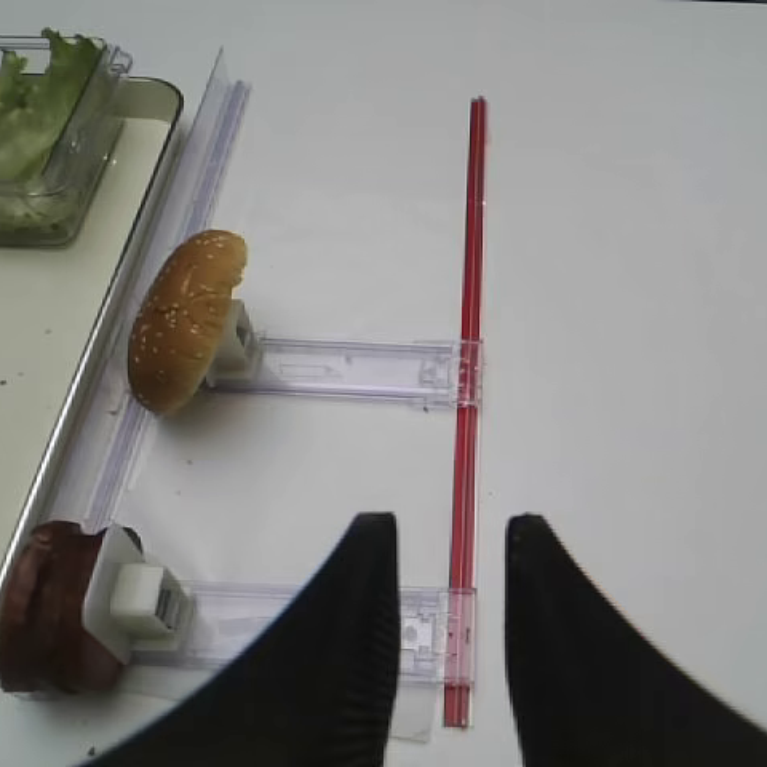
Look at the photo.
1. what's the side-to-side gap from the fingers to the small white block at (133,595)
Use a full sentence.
The lateral move that lines the hand up with the small white block at (133,595) is 11.7 cm left.
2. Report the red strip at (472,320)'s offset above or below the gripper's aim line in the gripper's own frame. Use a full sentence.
The gripper's vertical error to the red strip at (472,320), expressed in its own frame, is 6.3 cm down.
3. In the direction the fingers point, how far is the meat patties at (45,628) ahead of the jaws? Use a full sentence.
The gripper's remaining advance to be level with the meat patties at (45,628) is 12.3 cm.
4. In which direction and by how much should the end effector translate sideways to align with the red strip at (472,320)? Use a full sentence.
Laterally, the red strip at (472,320) lies away from the gripper tips by 1.2 cm right.
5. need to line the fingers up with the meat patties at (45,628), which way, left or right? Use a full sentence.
To grasp the meat patties at (45,628), the jaws have to slide left.
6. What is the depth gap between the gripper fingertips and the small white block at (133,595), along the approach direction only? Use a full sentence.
Projected onto the approach axis, the distance from the fingertips to the small white block at (133,595) comes to 14.0 cm.
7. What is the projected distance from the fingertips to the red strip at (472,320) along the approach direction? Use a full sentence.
In the gripper's forward direction, the gap from the tips to the red strip at (472,320) measures 30.5 cm.
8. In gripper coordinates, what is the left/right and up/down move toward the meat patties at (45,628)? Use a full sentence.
The alignment correction needed for the meat patties at (45,628) in gripper coordinates is 14.1 cm left and 11.4 cm down.
